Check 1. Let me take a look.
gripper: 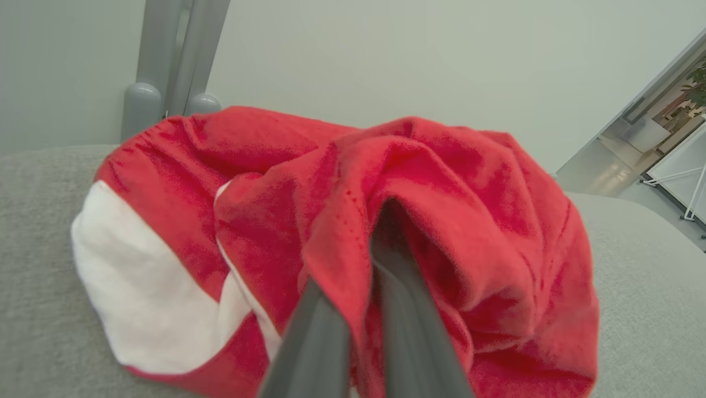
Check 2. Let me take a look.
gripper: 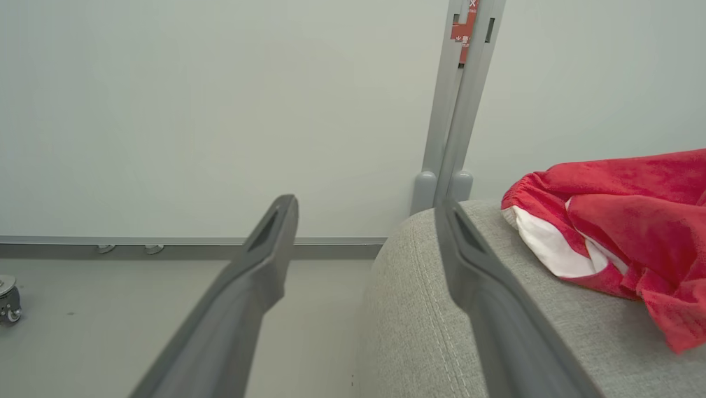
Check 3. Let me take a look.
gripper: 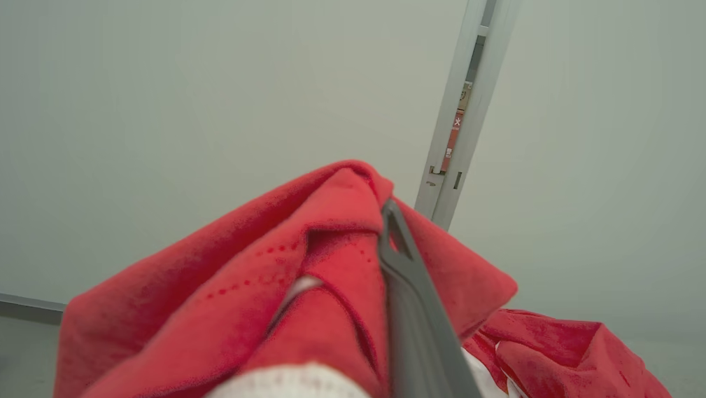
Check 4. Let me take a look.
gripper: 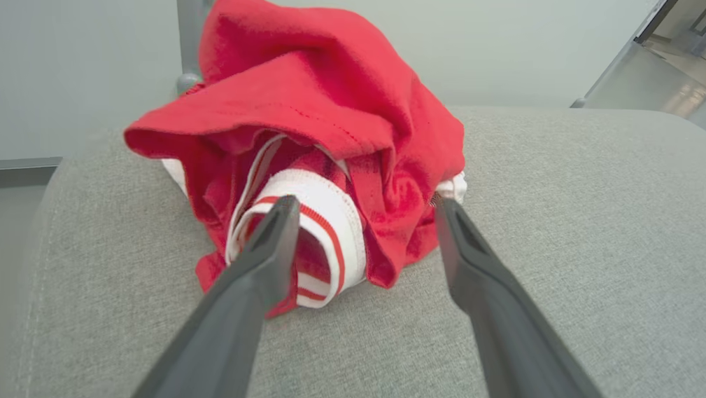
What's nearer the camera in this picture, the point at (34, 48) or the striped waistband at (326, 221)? The striped waistband at (326, 221) is closer to the camera.
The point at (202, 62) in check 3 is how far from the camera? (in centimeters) Close to 57.0 cm.
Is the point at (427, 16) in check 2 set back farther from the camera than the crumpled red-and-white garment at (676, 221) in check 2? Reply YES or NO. YES
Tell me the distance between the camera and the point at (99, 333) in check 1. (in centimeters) Roughly 11.1 cm from the viewpoint.
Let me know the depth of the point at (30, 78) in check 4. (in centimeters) Roughly 45.5 cm from the viewpoint.
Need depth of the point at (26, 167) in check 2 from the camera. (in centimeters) About 59.6 cm.
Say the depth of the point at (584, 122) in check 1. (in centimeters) 82.4 cm from the camera.
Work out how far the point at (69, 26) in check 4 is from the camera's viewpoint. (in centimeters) It's roughly 43.3 cm from the lens.
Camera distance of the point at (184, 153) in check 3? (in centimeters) Its depth is about 62.0 cm.
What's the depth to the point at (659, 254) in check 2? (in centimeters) It's 20.5 cm away.
